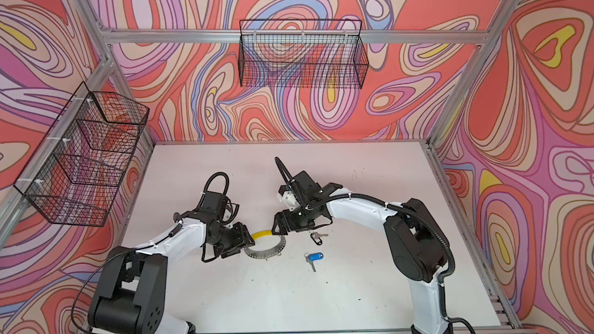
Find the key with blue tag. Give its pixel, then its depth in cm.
(318, 256), 91.9 cm
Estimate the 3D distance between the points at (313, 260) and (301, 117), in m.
0.58
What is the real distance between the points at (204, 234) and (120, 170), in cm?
27.7
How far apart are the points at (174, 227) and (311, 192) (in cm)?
35.2
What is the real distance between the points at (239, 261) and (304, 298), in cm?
22.5
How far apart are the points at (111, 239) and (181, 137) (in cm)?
48.7
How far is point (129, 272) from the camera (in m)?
0.49
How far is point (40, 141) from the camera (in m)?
0.65
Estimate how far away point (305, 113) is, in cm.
118.8
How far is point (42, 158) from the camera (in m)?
0.68
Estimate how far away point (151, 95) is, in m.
1.10
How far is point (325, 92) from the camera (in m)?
1.12
